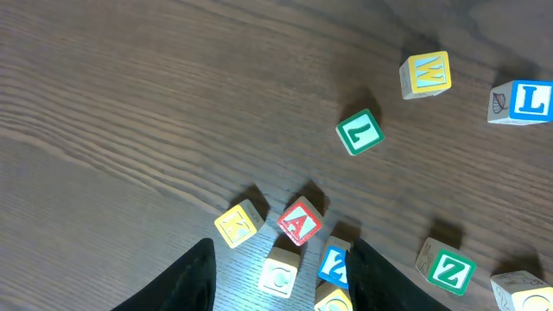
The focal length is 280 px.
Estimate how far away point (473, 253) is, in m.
0.247
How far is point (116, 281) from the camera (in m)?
0.307
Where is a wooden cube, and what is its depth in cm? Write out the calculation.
Pixel: (281, 266)
Opposite edges: (273, 293), (286, 250)
Size in pixels = sqrt((286 - 273)^2 + (293 - 250)^2) = 45 px
True size: about 3.8 cm
Depth = focal length * true size / size in pixels = 280 * 3.8 / 45 = 23.6 cm
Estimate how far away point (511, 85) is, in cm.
21.6
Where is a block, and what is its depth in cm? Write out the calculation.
Pixel: (446, 268)
Opposite edges: (436, 285), (453, 248)
Size in pixels = sqrt((453 - 436)^2 + (285 - 248)^2) = 41 px
True size: about 3.3 cm
Depth = focal length * true size / size in pixels = 280 * 3.3 / 41 = 22.5 cm
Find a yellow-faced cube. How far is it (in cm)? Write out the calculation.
Pixel: (238, 224)
Opposite edges: (222, 235), (257, 211)
Size in pixels = sqrt((257 - 222)^2 + (235 - 211)^2) = 42 px
True size: about 3.8 cm
Depth = focal length * true size / size in pixels = 280 * 3.8 / 42 = 25.3 cm
